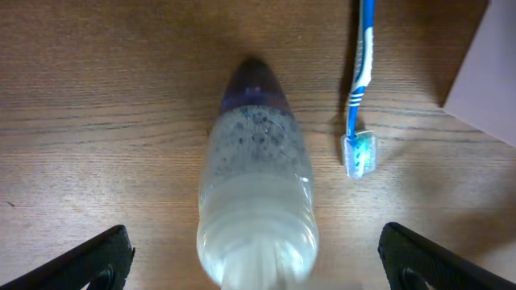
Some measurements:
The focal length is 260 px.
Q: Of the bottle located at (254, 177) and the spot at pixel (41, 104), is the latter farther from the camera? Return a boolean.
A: true
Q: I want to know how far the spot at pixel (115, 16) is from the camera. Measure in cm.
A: That's 16.7 centimetres.
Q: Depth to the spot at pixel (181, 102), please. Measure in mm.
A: It's about 192 millimetres away.
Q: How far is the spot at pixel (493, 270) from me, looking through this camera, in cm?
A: Close to 27.8 centimetres.
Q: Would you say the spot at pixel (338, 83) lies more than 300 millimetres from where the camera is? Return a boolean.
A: false
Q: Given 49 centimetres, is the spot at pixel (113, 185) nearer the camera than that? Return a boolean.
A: true
